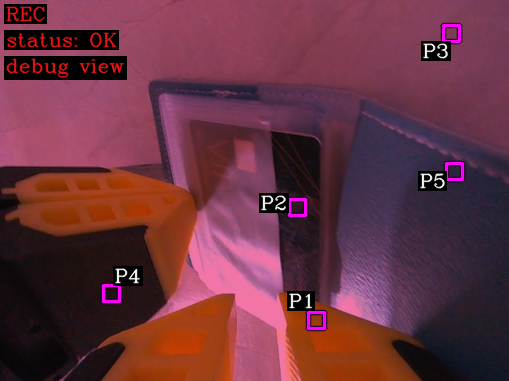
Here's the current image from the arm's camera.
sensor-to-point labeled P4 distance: 0.099 m
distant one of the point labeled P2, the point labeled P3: the point labeled P2
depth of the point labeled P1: 0.072 m
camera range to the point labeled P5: 0.064 m
